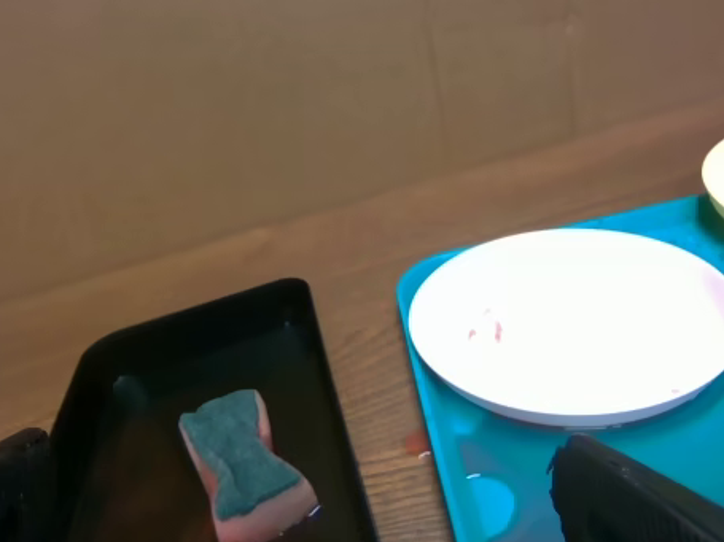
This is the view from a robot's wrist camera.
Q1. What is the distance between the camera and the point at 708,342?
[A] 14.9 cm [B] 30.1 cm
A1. [B] 30.1 cm

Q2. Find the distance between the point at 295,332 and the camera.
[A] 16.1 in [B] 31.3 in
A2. [A] 16.1 in

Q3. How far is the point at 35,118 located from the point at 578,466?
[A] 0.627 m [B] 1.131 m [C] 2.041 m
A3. [A] 0.627 m

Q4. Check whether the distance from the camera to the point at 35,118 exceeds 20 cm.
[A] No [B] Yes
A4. [B] Yes

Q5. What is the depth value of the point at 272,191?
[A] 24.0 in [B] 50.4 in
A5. [A] 24.0 in

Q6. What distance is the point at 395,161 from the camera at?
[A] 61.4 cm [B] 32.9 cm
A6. [A] 61.4 cm

